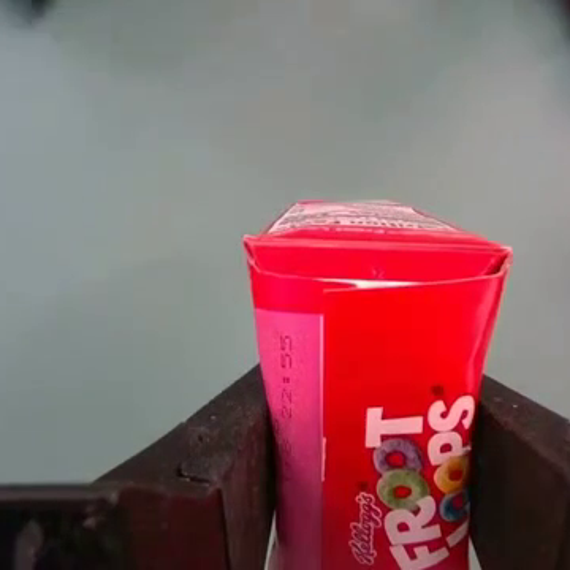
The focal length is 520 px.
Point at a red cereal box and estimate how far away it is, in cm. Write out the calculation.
Location: (379, 282)
Edge pixels: (265, 385), (478, 385)
Apparent size = 478 - 265 = 213 px
True size ~ 3.3 cm
Depth = focal length * true size / apparent size = 520 * 3.3 / 213 = 8.1 cm
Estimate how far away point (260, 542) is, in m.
0.08
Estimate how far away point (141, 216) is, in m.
0.27
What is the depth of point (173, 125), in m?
0.29
